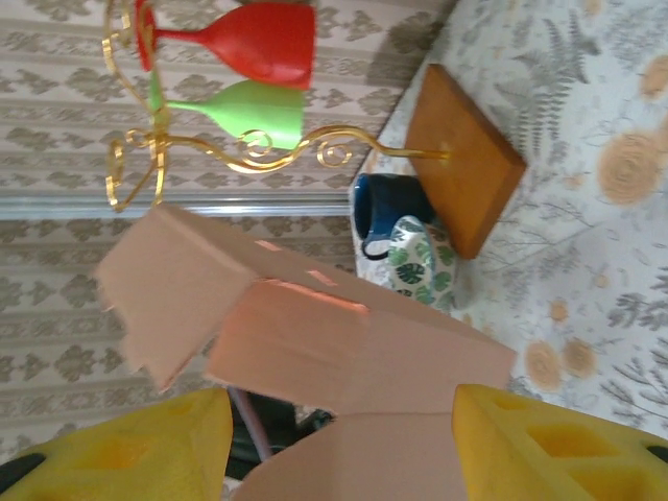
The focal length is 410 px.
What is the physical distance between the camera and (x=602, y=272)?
28.4 cm

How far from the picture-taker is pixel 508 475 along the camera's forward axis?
65 millimetres

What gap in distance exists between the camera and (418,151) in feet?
1.50

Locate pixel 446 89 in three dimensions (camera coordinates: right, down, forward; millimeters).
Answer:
(121, -178, 449)

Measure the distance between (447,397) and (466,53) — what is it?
0.39m

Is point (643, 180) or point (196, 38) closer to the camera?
point (643, 180)

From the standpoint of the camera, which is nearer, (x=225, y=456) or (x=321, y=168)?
(x=225, y=456)

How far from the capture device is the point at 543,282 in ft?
1.12

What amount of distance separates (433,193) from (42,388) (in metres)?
0.79

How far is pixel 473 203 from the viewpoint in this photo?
1.331 feet

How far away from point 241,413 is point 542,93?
35.7cm

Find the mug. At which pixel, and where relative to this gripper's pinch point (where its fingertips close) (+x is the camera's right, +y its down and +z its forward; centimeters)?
(376,204), offset (4.6, -9.1, 40.0)

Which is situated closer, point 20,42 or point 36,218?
point 20,42

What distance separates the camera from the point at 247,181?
86.1 centimetres

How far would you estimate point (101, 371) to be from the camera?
78.4 centimetres

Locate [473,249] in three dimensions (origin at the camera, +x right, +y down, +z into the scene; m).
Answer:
(0.142, 0.000, 0.424)

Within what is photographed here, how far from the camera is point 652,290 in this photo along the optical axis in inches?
9.84

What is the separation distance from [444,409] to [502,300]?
246 mm
